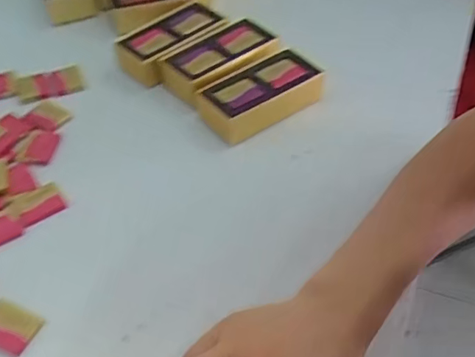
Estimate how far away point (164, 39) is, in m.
0.522
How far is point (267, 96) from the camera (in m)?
0.469
